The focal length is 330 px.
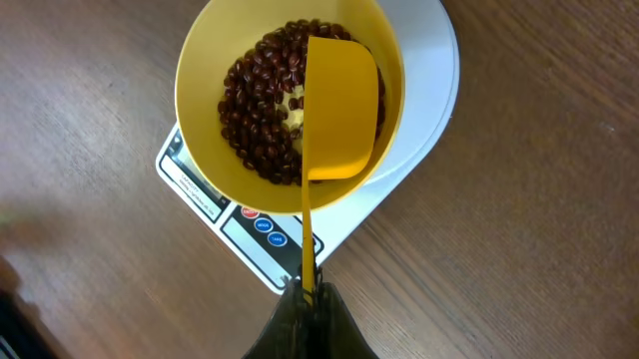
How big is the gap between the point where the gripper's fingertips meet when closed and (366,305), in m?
0.164

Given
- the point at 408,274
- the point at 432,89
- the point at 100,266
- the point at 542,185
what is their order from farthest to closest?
the point at 100,266
the point at 408,274
the point at 542,185
the point at 432,89

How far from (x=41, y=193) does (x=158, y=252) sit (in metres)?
0.146

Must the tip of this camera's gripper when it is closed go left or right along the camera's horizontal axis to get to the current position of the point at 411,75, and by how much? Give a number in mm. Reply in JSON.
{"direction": "right", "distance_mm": 54}

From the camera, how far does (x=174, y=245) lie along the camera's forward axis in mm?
285

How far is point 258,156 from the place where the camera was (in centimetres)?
18.6

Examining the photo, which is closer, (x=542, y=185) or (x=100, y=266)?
(x=542, y=185)

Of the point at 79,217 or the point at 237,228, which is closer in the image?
the point at 237,228

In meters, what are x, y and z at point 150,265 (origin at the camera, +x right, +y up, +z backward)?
(-0.152, -0.079, -0.294)

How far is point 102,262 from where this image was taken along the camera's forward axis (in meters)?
0.309

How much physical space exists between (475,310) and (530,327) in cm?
3.5

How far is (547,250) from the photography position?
208 millimetres

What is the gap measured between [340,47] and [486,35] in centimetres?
11.6

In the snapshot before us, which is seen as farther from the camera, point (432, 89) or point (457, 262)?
point (457, 262)

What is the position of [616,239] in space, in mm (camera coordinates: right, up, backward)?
(184, -37, -197)

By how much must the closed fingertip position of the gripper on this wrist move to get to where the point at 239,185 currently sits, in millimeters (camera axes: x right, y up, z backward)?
(-41, 31, -79)

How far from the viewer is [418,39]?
18.0 cm

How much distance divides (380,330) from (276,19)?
8.87 inches

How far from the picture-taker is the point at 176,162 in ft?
0.840

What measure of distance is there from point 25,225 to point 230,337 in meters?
0.249

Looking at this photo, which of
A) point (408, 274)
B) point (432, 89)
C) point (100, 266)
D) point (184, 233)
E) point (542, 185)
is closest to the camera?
point (432, 89)

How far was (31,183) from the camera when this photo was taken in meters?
0.324

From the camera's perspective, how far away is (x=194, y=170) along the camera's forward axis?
9.90 inches

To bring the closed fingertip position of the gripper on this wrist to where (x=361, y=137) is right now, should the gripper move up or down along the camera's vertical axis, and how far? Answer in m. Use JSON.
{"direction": "up", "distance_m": 0.054}

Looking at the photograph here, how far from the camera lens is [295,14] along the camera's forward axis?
7.36 inches

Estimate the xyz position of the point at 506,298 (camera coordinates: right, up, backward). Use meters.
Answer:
(0.128, -0.081, -0.217)

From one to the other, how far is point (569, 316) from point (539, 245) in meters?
0.050
